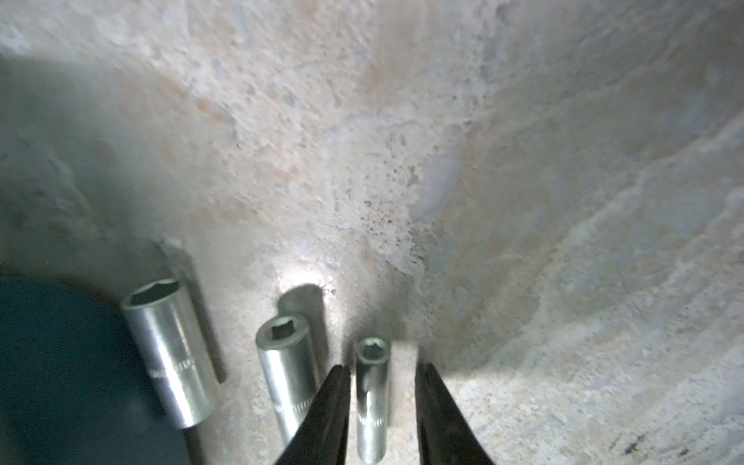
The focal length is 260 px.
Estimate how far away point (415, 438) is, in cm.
10.8
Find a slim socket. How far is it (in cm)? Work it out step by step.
Position in the image: (372, 398)
Edges: (357, 401), (389, 401)
Size in pixels = 389 − 357 = 32 px
Actual size ≈ 1.1 cm
Depth = focal length × actual size / size in pixels = 260 × 1.1 / 32 = 8.9 cm
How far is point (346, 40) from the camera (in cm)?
6.4
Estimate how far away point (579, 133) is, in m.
0.069
